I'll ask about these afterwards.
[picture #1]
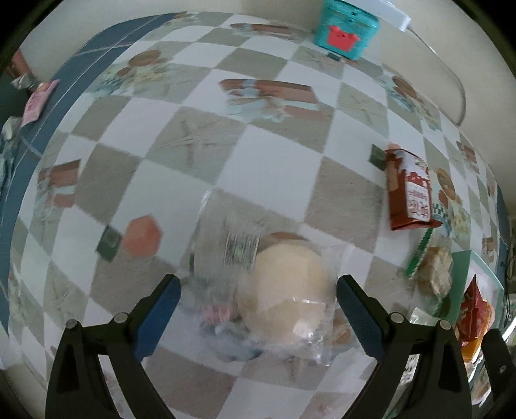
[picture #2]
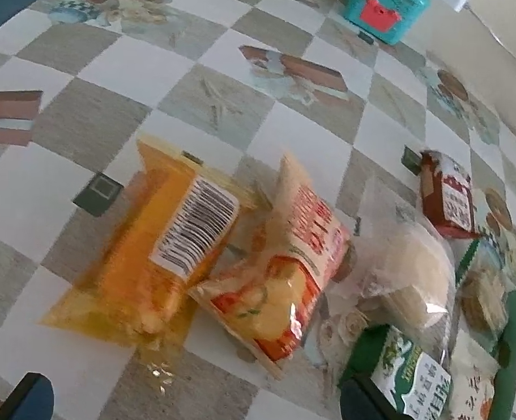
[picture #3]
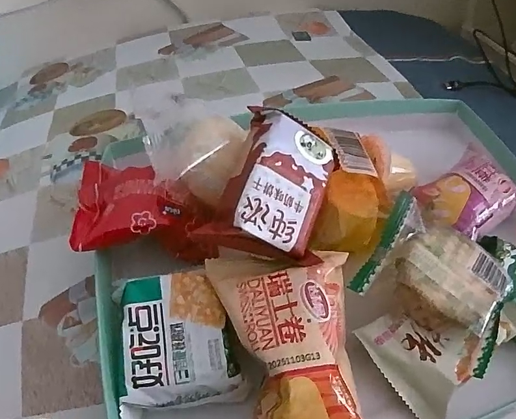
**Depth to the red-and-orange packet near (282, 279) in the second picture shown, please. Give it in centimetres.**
About 14.9 cm.

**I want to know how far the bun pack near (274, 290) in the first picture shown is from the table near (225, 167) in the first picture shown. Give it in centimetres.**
About 9.1 cm.

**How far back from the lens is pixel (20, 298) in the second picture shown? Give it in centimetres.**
About 14.2 cm.

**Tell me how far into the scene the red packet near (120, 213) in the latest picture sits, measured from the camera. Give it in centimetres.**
About 19.4 cm.

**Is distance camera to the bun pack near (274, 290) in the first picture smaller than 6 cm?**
Nope.

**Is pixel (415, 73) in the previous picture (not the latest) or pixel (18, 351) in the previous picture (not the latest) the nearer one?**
Pixel (18, 351) in the previous picture (not the latest).

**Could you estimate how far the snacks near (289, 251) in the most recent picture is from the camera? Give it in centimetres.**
About 17.9 cm.

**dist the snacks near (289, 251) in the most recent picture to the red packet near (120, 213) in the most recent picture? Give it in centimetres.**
About 8.7 cm.

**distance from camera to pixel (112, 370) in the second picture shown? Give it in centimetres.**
About 14.3 cm.

